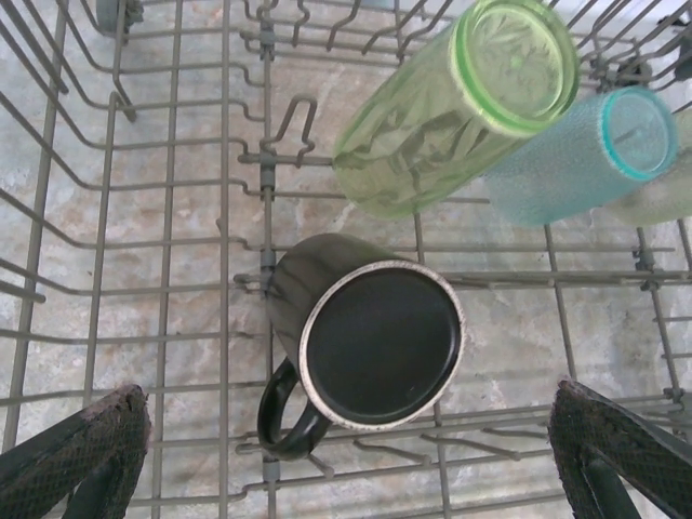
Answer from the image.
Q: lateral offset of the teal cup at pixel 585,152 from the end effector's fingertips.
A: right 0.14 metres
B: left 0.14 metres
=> A
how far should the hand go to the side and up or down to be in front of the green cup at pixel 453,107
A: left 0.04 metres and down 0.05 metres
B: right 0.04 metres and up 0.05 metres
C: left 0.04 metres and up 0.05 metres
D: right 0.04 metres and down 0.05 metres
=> B
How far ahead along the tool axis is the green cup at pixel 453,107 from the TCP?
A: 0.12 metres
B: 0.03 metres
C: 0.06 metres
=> A
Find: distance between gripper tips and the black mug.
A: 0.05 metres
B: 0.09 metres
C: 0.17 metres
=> B
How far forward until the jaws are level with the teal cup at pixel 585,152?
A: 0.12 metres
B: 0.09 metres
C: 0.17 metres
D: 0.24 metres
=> C
